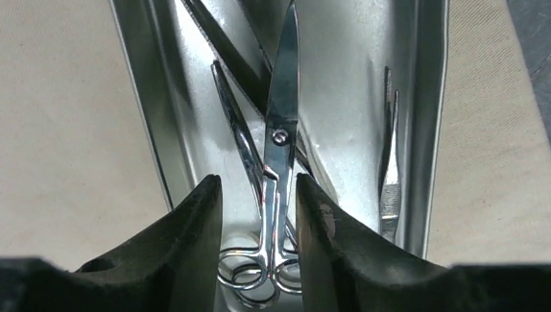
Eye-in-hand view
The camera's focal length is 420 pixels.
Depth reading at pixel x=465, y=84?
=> Around 5.7 inches
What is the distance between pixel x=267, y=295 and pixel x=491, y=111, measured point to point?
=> Around 5.1 inches
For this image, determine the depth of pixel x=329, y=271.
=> Around 2.9 inches
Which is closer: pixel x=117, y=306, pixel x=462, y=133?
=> Pixel x=117, y=306
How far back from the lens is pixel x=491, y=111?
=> Around 5.8 inches
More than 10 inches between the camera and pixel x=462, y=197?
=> No
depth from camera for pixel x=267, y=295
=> Around 8.1 inches
